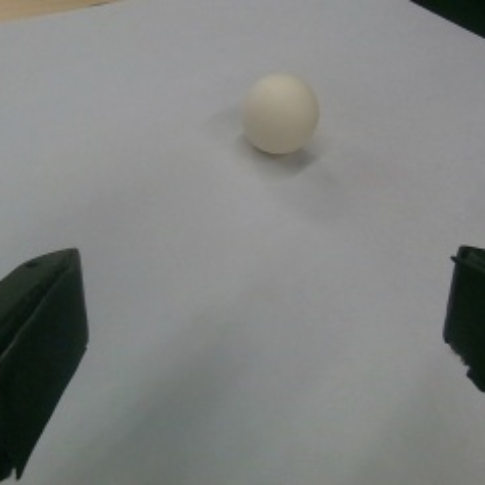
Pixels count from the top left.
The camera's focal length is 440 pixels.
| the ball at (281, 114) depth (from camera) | 210 mm. |
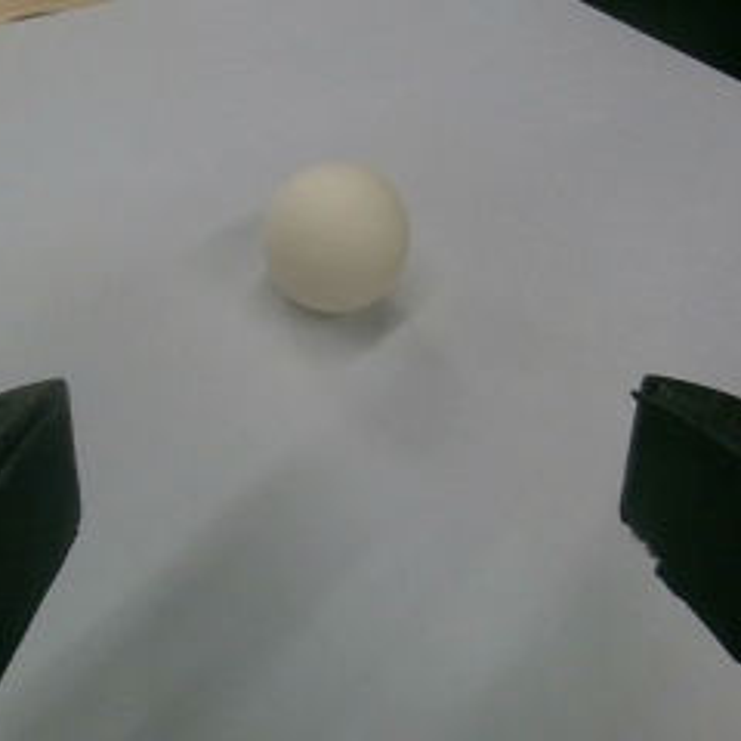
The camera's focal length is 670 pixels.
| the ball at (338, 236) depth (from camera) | 165 mm. |
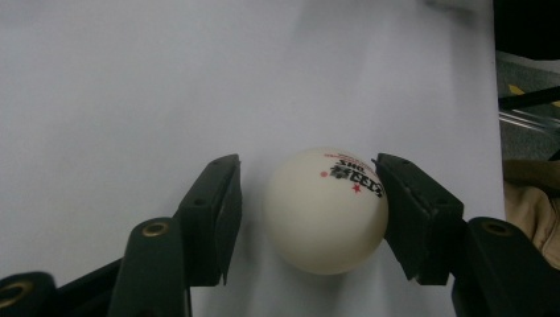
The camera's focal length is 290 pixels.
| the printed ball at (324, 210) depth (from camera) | 71 mm. |
